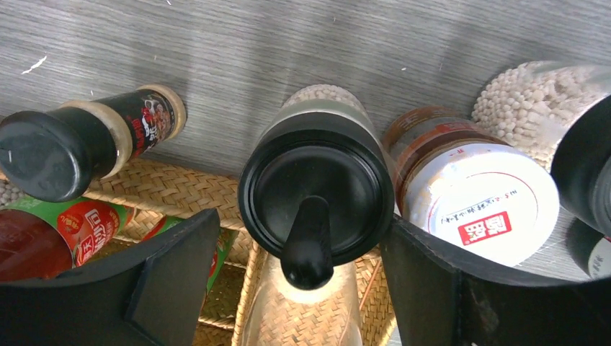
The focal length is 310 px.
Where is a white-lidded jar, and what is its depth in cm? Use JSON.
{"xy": [478, 192], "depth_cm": 12.7}
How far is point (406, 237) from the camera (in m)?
0.105
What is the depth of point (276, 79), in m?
0.209
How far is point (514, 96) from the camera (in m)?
0.166
